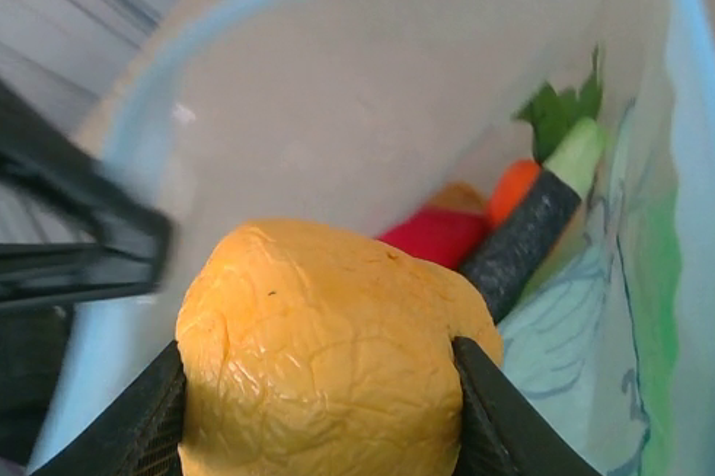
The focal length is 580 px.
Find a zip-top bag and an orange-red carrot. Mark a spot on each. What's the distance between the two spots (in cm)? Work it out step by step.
Zip-top bag: at (436, 77), depth ≈ 39.8 cm
Orange-red carrot: at (513, 185), depth ≈ 26.7 cm
Difference in the image plane ≈ 7.3 cm
Depth difference = 39.8 - 26.7 = 13.1 cm
Total distance = √(difference in the image plane² + depth difference²) = √(7.3² + 13.1²) = 15.0 cm
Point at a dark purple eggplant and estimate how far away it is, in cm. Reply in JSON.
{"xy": [529, 242], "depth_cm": 24.0}
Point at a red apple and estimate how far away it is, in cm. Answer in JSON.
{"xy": [436, 236], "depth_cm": 26.2}
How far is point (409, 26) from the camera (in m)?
0.424
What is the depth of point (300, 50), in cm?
46.8
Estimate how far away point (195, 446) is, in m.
0.084
